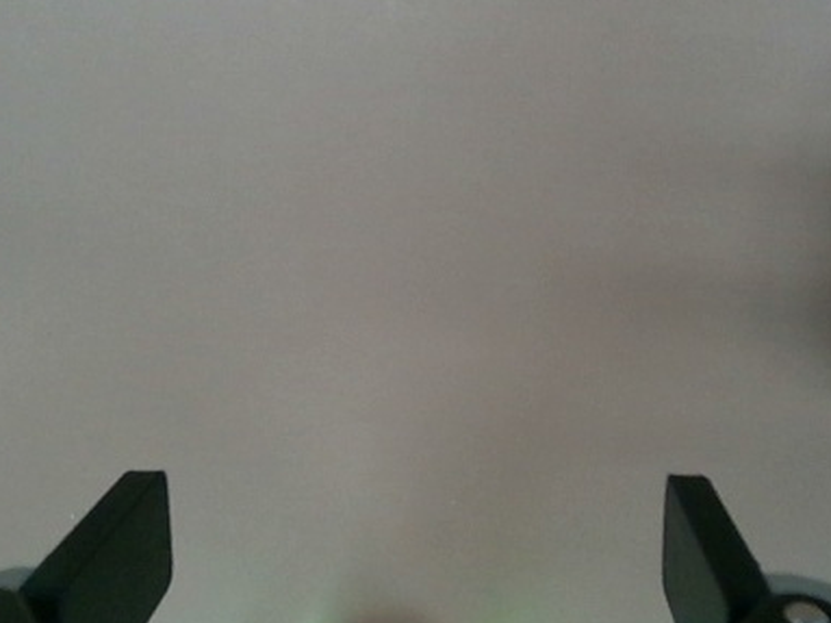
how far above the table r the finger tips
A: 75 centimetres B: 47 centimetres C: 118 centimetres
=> B
